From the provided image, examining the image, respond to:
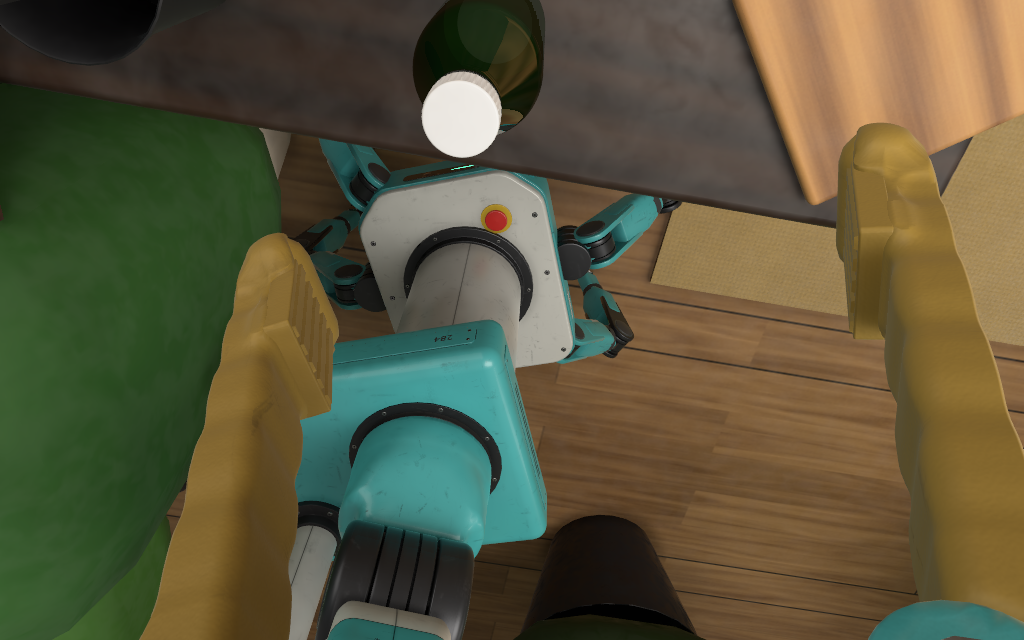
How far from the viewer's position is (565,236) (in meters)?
1.139

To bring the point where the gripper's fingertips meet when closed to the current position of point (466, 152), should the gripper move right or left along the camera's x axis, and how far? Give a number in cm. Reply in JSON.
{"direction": "left", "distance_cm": 3.3}

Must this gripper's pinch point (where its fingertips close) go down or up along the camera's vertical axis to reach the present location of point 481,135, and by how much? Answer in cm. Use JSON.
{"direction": "up", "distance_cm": 6.1}

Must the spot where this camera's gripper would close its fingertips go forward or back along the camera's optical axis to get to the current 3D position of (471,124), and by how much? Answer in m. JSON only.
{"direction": "forward", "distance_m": 0.133}

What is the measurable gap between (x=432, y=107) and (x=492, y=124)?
27 mm

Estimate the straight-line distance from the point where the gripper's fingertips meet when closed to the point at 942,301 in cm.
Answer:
8.6

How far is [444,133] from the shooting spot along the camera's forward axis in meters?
0.311

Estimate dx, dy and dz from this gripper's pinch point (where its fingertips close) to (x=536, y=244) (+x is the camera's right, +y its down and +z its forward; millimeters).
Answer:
(25, -97, 922)

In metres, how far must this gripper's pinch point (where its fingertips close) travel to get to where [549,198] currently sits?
0.957

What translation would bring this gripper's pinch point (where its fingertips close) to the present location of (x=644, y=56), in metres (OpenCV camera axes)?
(0.080, -0.165, 0.325)

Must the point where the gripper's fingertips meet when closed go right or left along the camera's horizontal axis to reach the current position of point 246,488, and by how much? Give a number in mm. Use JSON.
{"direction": "left", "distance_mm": 55}

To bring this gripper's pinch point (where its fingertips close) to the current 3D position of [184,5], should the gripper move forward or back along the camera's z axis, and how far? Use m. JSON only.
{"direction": "forward", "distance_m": 0.243}

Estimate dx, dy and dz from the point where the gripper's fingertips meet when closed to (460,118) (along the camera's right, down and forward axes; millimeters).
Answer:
(-35, -67, 132)

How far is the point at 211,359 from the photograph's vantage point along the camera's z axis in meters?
0.813

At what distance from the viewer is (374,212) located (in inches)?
42.56

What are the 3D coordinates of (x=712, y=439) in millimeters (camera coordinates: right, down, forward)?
(516, 307, 1834)

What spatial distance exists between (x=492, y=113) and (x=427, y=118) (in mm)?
28

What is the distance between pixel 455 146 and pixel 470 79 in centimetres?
2.9

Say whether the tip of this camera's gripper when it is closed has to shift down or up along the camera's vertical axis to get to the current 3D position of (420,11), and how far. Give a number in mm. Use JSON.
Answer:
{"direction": "up", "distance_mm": 193}

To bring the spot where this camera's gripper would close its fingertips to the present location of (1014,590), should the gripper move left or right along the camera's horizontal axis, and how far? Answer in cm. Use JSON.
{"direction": "right", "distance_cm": 3.7}
